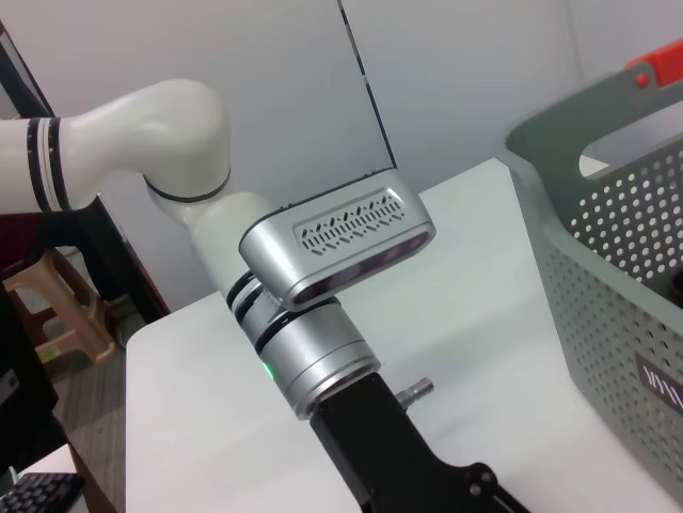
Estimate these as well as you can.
* **more distant: the spot at (381,161) or the spot at (441,224):** spot at (381,161)
* **distance camera to the spot at (376,299) (centimetres):** 68
* **the spot at (298,185) / the spot at (530,481) distance (centimetres):** 59
* **the spot at (114,401) distance from the spot at (441,224) (centimetres):** 200
* **depth reading for the spot at (664,155) (centimetres):** 46
* **deeper object, the spot at (298,185) vs the spot at (114,401):** spot at (114,401)
